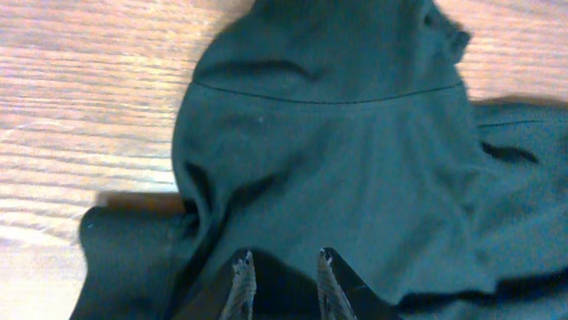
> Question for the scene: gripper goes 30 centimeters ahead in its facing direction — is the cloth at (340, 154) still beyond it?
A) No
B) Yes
A
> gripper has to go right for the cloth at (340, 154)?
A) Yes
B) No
A
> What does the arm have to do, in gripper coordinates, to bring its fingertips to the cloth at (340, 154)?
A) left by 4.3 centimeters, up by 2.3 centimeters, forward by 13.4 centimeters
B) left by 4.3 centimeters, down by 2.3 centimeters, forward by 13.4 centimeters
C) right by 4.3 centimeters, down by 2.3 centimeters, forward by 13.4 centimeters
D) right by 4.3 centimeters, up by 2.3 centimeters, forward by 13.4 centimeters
C
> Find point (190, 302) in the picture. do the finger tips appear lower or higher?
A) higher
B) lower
A
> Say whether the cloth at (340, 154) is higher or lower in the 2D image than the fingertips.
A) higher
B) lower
A
